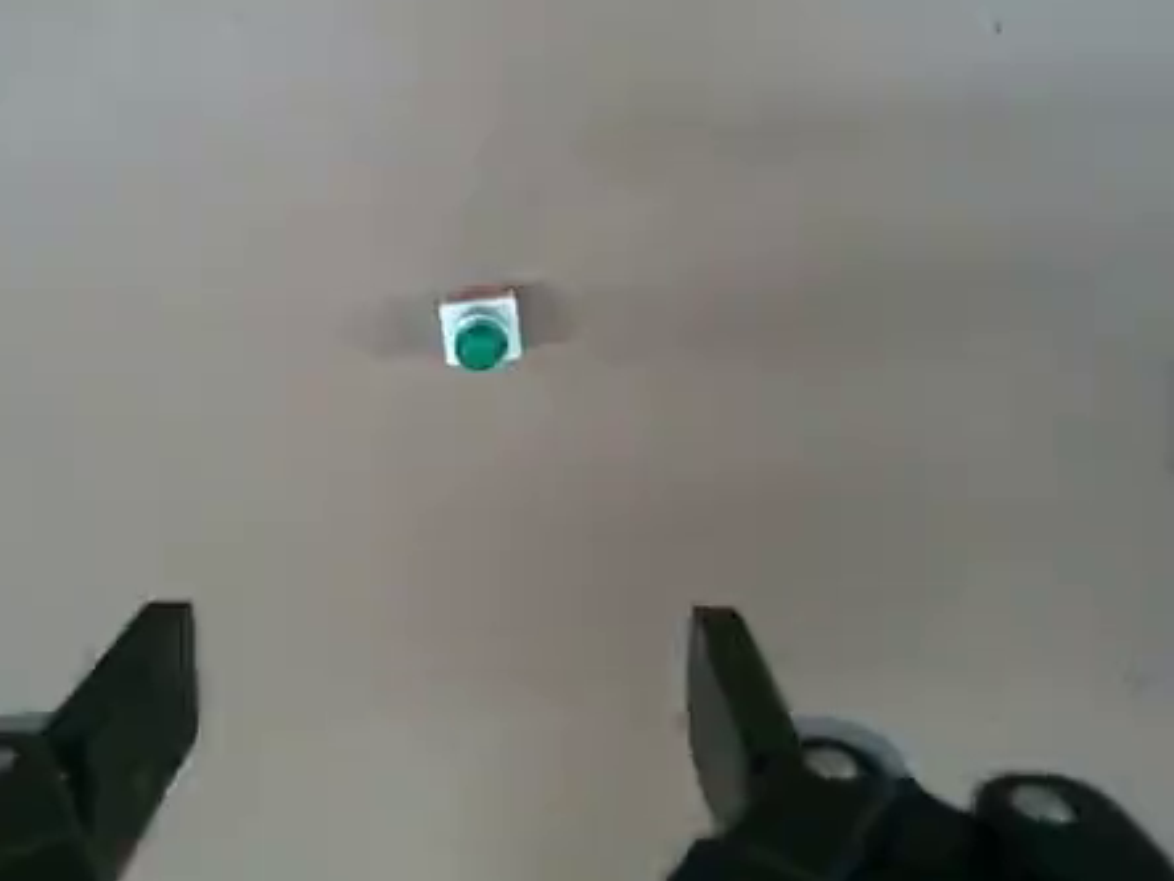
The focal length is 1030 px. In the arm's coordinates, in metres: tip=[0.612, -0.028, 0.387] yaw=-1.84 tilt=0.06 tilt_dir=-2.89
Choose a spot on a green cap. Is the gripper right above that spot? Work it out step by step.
Green cap: at (477, 339)
Going straight down, the gripper lands at: (475, 268)
Gap right in the image: about 0.001 m
Gap up in the image: about -0.024 m
Image right, in the arm's axes = (cos(yaw), sin(yaw)) = (cos(-1.84), sin(-1.84)) = (-0.266, -0.964)
Image up, in the arm's axes = (-sin(yaw), cos(yaw)) = (0.964, -0.266)
Move = gap right * image right + gap up * image up = 0.001 * (-0.266, -0.964) + (-0.024) * (0.964, -0.266) = (-0.023, 0.005) m
Goal = tip + move = (0.612, -0.028) + (-0.023, 0.005) = (0.589, -0.023) m
Length of the move = sqrt((-0.023)^2 + 0.005^2) = 0.024 m
Lined up (within 0.02 m)? 0.024 >= 0.02, so no
